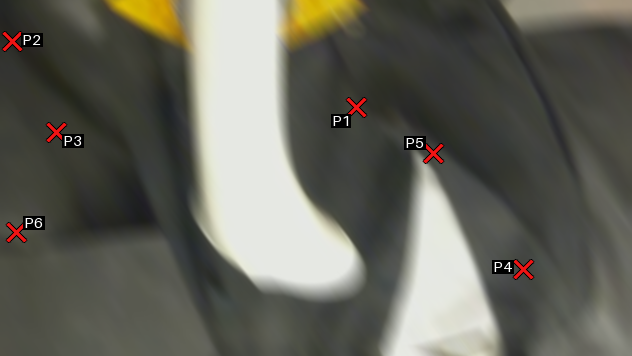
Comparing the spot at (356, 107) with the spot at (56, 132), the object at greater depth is the spot at (56, 132).
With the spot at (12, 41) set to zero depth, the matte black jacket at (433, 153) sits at -207 millimeters.
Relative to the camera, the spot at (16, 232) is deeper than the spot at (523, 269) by 104 millimeters.
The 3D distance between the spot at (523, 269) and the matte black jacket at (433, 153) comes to 143 millimeters.
